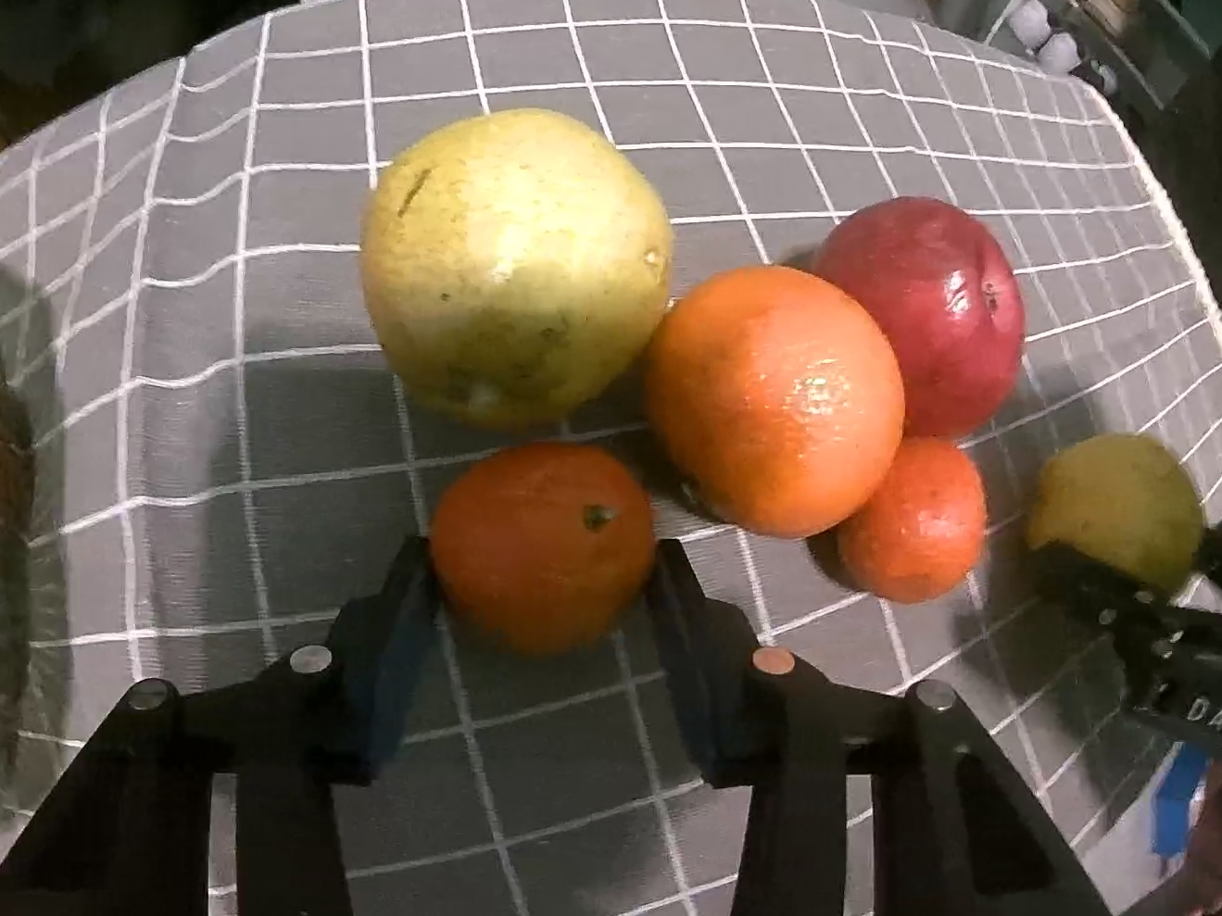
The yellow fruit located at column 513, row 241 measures 6.0 cm across.
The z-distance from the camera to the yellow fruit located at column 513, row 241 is 9.1 cm.
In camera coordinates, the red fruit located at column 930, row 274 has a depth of 11.1 cm.
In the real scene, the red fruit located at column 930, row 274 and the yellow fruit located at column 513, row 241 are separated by 10.1 cm, point to point.
